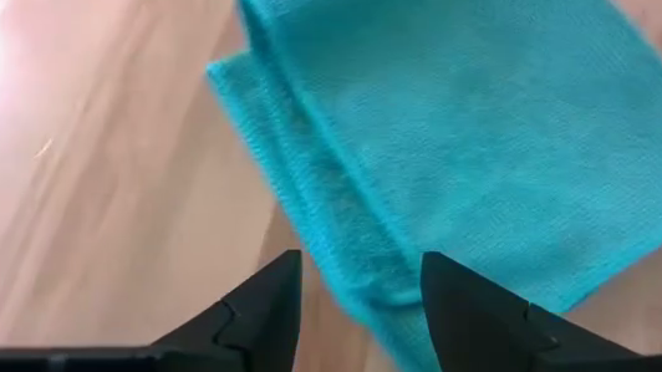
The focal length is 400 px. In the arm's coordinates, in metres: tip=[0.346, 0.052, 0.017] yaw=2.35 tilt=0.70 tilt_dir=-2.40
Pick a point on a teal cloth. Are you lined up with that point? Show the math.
Teal cloth: at (472, 125)
Spot straight below the gripper: (361, 286)
Error right in the image: about 0.043 m
Error up in the image: about 0.060 m
Image right, in the arm's axes = (cos(yaw), sin(yaw)) = (cos(2.35), sin(2.35)) = (-0.703, 0.711)
Image up, in the arm's axes = (-sin(yaw), cos(yaw)) = (-0.711, -0.703)
Move = error right * image right + error up * image up = 0.043 * (-0.703, 0.711) + 0.060 * (-0.711, -0.703) = (-0.073, -0.012) m
Goal = tip + move = (0.346, 0.052) + (-0.073, -0.012) = (0.273, 0.040) m
Distance to move = sqrt((-0.073)^2 + (-0.012)^2) = 0.074 m
Lined up (within 0.02 m)? 0.074 >= 0.02, so no
